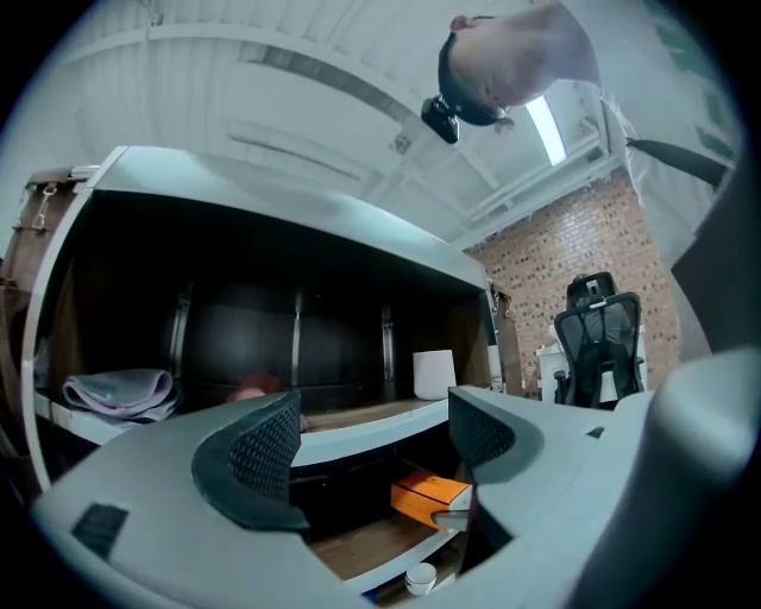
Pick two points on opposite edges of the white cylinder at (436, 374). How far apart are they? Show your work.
True size: about 7.9 cm
Edges: (414, 376), (455, 374)
Size in pixels = sqrt((455 - 414)^2 + (376 - 374)^2) = 41 px
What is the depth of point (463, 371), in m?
0.441
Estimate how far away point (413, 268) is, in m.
0.295
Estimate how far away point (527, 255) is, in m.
1.991
